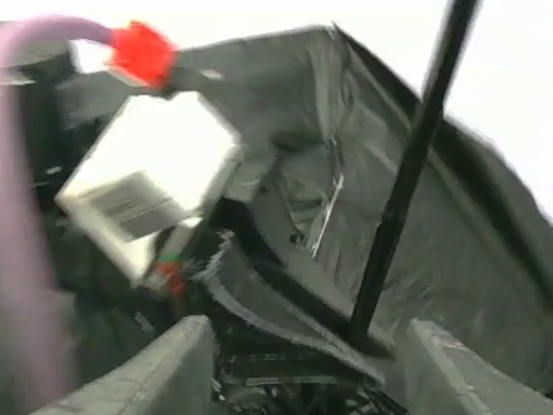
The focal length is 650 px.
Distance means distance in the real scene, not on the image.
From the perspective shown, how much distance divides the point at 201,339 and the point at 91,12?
752 mm

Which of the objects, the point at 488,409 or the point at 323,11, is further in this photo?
the point at 323,11

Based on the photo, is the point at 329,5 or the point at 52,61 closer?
the point at 52,61

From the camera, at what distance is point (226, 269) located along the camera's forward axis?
0.842 feet

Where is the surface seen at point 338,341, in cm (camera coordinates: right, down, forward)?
(2.9, 6.2, 29.4)

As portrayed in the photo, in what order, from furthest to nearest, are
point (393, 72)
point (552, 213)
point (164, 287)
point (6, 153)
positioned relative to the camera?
point (393, 72) → point (552, 213) → point (6, 153) → point (164, 287)

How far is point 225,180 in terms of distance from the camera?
0.26 meters

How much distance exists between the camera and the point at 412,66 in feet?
2.41

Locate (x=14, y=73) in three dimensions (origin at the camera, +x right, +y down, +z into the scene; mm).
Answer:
(-101, -51, 260)

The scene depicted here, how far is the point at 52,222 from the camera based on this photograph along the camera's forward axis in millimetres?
298

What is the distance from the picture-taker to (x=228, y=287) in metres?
0.26

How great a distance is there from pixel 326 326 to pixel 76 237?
119 mm

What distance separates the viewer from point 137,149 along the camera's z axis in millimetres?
215

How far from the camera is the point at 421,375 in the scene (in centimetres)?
12.5

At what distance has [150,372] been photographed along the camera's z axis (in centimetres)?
10.6

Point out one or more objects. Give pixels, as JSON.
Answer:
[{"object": "shaft", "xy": [431, 92]}]

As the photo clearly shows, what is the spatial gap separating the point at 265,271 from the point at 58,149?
0.10 meters

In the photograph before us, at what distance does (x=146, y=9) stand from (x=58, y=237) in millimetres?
627
